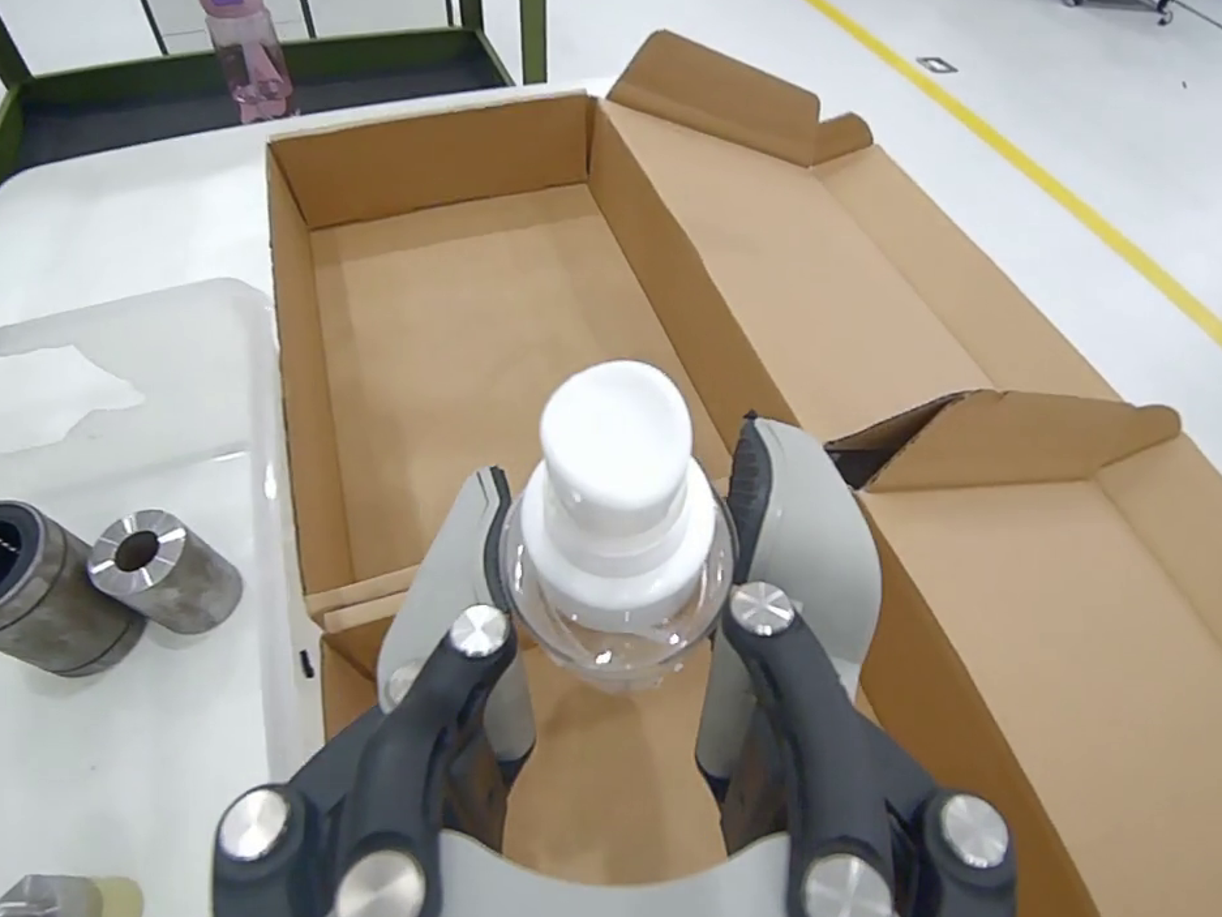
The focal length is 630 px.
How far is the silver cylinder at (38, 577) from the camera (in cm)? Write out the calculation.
Actual span: about 5.4 cm
Opposite edges: (5, 653), (61, 527)
Span in the image = sqrt((61 - 5)^2 + (653 - 527)^2) = 138 px
Depth = focal length * actual span / span in the image = 630 * 5.4 / 138 = 24.7 cm
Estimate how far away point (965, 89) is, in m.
2.037
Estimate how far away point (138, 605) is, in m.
0.250
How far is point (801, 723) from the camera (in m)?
0.074
